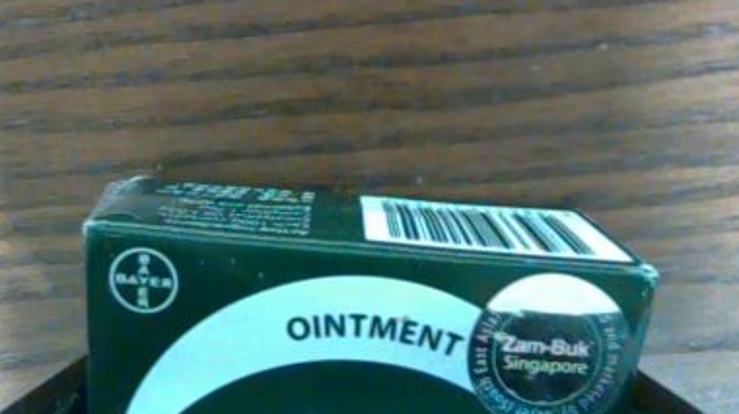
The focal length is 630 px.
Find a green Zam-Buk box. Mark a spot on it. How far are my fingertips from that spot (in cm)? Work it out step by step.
Where the fingertips would meet: at (328, 379), depth ≈ 9.5 cm
Green Zam-Buk box: at (364, 348), depth ≈ 6.9 cm
Ahead = object depth - fingertip depth = 6.9 - 9.5 = -2.6 cm
Right of the fingertips ≈ 0.4 cm
Down from the fingertips ≈ -1.3 cm
Total distance = √(ahead² + right² + down²) = √((-2.6)² + 0.4² + (-1.3)²) = 2.9 cm
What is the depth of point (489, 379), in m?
0.070
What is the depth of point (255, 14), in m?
0.087
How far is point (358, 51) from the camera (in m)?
0.088
